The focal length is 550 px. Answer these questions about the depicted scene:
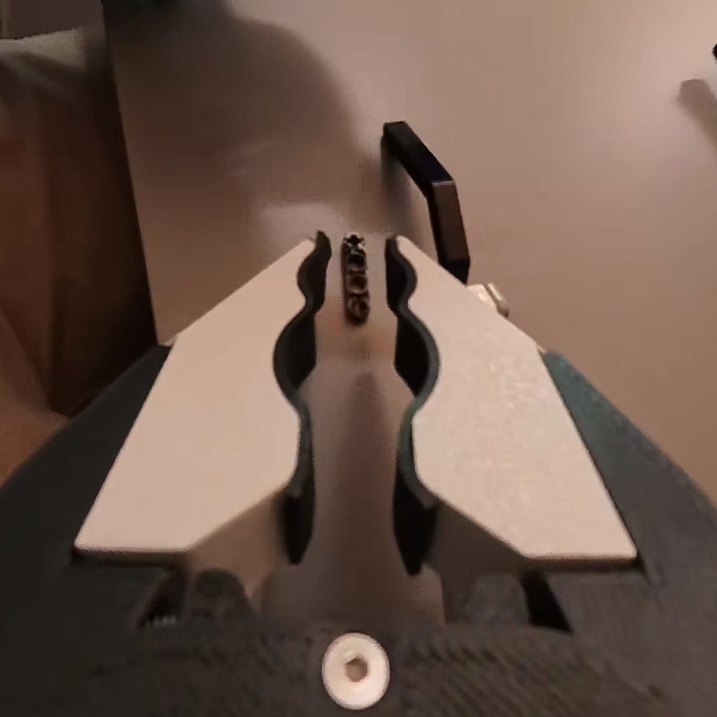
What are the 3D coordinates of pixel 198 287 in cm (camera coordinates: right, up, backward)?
(-5.1, 2.4, -17.5)

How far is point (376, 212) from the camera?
0.192 meters

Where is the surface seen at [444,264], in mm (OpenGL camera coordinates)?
(26, 31, -168)

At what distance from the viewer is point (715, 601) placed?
63mm

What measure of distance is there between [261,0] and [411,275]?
181mm

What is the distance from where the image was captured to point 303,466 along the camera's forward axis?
3.03 inches

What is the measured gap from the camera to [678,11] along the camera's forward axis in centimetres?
25.0

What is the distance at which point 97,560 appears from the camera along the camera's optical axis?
67mm

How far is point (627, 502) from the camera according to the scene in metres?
0.072

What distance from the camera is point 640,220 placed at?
0.675ft

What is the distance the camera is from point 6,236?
232mm

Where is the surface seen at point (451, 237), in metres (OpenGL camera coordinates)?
(0.029, 0.039, -0.166)

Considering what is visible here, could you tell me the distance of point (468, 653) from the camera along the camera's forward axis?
0.055 metres
